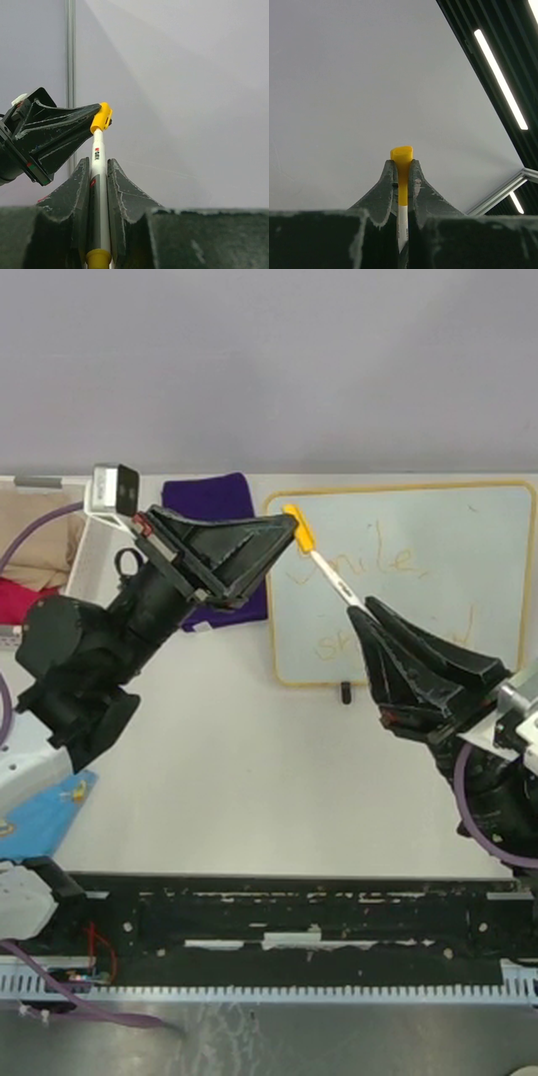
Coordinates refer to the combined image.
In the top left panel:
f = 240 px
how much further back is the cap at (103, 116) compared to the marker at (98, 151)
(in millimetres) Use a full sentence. Seen from the camera, the cap at (103, 116) lies further off than the marker at (98, 151) by about 52 mm.
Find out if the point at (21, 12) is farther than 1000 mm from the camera no
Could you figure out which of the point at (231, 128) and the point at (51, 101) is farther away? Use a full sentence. Between the point at (231, 128) and the point at (51, 101), the one lying at greater depth is the point at (231, 128).
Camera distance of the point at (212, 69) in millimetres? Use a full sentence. From where the picture was taken, the point at (212, 69) is about 713 mm away.
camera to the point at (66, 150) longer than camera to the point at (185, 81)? no
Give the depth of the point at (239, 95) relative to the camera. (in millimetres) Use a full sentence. The distance between the lens and the point at (239, 95) is 689 mm.
